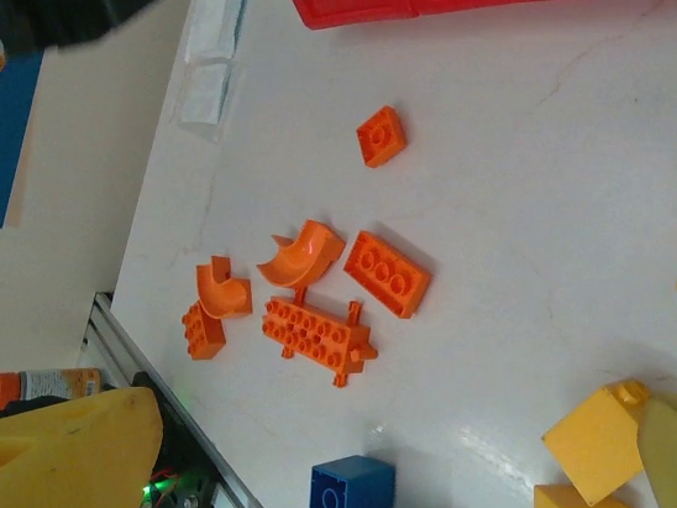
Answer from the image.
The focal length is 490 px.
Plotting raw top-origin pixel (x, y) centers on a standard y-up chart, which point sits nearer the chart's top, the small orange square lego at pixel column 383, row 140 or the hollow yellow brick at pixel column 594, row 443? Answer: the hollow yellow brick
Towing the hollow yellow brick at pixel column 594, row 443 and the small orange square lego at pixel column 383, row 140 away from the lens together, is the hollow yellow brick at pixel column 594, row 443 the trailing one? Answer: yes
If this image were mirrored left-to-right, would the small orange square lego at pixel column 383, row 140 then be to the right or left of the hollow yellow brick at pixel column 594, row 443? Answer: right
